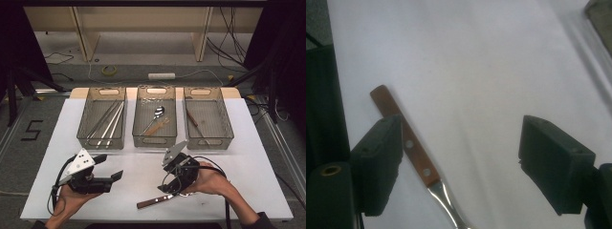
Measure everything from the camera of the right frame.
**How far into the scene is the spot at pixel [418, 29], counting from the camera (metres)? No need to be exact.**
The spot at pixel [418, 29] sits about 0.21 m away.

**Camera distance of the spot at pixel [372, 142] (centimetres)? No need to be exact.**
About 7 cm from the camera.

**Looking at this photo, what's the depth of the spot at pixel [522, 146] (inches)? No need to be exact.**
Looks like 4 in.

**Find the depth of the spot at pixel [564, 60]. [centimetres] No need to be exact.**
It's 20 cm away.

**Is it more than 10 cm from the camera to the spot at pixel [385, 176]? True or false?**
False

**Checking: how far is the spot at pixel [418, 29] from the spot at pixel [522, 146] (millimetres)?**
Around 165 mm, point to point.

